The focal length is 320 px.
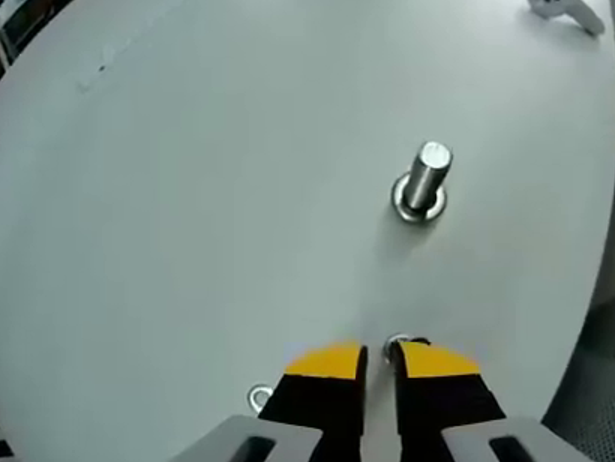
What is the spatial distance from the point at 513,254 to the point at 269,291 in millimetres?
171

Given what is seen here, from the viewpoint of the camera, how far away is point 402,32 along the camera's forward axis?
0.895 ft

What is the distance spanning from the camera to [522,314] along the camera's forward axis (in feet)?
0.573

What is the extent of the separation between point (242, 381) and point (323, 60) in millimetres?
275

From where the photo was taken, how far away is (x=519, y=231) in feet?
0.631

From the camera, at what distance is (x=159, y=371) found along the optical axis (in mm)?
200

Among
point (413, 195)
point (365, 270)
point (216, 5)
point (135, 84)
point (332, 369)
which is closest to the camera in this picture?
point (332, 369)

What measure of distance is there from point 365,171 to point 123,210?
20.9 centimetres

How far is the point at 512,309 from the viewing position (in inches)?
6.97

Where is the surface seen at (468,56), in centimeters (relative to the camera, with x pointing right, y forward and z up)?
(15.5, 25.2, 17.6)

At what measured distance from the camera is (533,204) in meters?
0.197

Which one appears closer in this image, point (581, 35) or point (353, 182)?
point (353, 182)

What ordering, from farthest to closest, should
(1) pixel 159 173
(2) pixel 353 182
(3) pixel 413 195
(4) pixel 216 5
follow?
1. (4) pixel 216 5
2. (1) pixel 159 173
3. (2) pixel 353 182
4. (3) pixel 413 195

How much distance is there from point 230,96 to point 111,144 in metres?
0.138

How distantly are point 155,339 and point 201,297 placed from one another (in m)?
0.053

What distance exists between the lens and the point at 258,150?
244mm

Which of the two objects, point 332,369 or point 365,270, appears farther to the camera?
point 365,270

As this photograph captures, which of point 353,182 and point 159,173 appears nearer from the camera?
point 353,182

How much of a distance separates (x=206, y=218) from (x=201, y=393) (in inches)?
4.97

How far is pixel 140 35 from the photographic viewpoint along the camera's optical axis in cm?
34.3

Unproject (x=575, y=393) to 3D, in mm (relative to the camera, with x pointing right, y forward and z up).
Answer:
(188, 150, -132)

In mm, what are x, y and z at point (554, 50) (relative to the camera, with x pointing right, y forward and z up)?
(285, 247, 217)

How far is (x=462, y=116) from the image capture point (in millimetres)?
230
